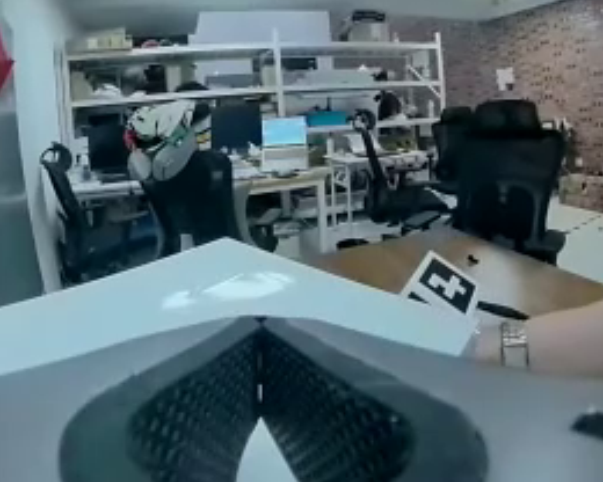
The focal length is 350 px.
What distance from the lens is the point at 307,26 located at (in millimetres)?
3476

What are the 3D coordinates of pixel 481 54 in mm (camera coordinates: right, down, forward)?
(2780, -2623, 4514)

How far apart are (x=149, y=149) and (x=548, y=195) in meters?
1.696

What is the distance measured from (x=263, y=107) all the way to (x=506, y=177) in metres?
2.333

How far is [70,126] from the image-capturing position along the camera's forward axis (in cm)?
250.6

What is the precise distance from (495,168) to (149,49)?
273.8 cm

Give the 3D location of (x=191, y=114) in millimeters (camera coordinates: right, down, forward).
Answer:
(-428, -484, 1253)

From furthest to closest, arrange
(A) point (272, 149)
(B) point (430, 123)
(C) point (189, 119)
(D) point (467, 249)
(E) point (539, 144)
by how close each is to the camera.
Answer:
(B) point (430, 123) → (A) point (272, 149) → (E) point (539, 144) → (C) point (189, 119) → (D) point (467, 249)

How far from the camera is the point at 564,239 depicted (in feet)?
4.028

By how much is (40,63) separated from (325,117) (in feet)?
8.401

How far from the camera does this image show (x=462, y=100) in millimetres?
5054

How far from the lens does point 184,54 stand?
2.751 metres

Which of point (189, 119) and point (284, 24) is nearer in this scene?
point (189, 119)

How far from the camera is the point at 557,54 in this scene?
3.560 metres

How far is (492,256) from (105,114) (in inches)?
136.62

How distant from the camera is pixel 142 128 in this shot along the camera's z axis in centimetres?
122.5

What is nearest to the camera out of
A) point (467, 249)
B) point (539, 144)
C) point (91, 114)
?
point (467, 249)

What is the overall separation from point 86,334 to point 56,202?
2242mm

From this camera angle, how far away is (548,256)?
123.8cm

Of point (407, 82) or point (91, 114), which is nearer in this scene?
point (91, 114)

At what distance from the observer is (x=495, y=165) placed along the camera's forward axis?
1.560 meters

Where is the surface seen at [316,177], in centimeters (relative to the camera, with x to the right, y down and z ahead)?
(10.9, -43.6, 240.7)

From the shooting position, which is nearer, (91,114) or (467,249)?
(467,249)
